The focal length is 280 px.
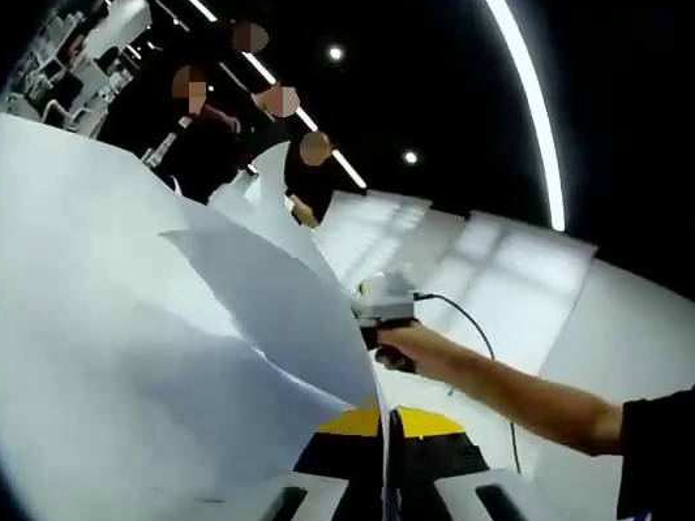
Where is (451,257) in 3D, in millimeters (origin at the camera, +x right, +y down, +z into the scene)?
(1226, -48, 3101)

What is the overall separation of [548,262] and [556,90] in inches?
67.71

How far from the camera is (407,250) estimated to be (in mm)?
3590

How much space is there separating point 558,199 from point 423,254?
1.841m

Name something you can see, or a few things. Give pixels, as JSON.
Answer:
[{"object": "thin cable", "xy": [481, 332]}]

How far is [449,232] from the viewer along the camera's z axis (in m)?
3.343

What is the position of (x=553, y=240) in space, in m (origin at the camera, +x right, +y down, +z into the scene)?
(2.187, -0.260, 2.362)

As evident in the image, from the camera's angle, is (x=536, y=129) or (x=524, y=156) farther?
(x=524, y=156)

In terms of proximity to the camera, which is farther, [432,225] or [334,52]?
[432,225]

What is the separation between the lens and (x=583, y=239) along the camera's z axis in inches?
83.23

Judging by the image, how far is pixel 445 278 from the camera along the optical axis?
2.996 metres

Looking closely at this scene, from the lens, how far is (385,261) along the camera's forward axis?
12.176 ft

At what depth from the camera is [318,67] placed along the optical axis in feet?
9.839

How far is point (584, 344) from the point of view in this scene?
1.623 meters

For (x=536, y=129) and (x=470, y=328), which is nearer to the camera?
(x=536, y=129)

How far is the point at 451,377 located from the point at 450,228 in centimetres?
331.1

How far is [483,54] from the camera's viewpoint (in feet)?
5.339

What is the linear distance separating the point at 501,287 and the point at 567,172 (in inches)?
53.97
